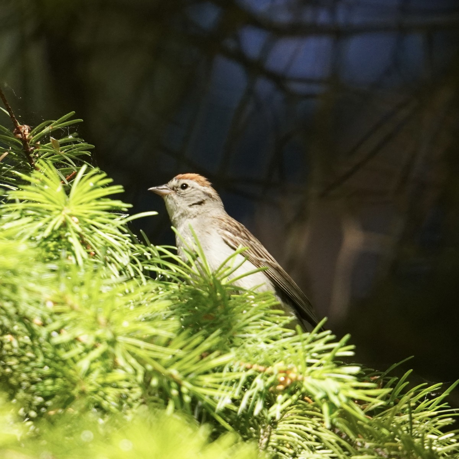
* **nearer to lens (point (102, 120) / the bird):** bird
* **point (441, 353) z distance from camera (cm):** 38.2
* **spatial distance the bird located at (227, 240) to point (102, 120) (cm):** 13.1
